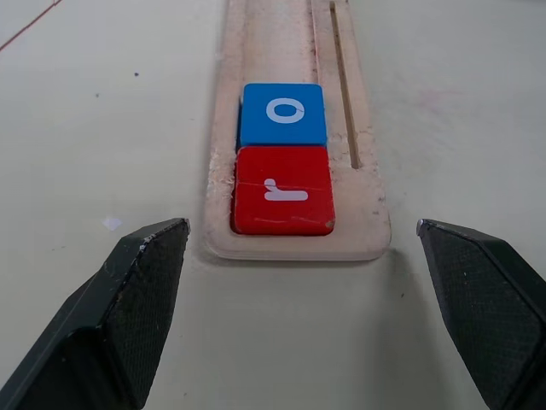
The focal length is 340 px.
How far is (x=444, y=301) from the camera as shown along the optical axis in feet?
0.280

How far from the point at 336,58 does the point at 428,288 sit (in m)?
0.099

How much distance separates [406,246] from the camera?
0.106m

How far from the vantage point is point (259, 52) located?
14.4 cm

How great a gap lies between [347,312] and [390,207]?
0.039 metres

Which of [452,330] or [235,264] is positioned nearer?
[452,330]

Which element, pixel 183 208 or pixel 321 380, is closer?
pixel 321 380

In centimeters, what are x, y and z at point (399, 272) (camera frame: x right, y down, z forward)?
(3.8, 1.9, 10.2)

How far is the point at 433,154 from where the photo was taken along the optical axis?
0.404 ft

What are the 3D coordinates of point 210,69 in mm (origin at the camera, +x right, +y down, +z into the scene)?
(-28, -60, 144)

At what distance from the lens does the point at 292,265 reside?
10.3 cm

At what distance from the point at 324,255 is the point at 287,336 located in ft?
0.081

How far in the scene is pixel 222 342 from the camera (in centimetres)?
9.1

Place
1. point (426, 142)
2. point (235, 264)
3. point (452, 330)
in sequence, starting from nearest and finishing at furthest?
point (452, 330) < point (235, 264) < point (426, 142)

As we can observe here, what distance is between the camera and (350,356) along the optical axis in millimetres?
90

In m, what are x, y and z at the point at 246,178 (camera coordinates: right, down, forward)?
(-0.009, -0.009, 0.105)

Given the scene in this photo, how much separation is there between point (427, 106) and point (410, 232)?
0.058 metres

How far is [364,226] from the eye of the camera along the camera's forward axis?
0.336 ft

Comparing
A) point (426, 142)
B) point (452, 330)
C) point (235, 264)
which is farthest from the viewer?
point (426, 142)

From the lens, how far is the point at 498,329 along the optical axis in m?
0.067

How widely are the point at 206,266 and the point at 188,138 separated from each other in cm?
5.1

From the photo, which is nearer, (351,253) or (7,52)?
(351,253)

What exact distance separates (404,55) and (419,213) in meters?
0.078
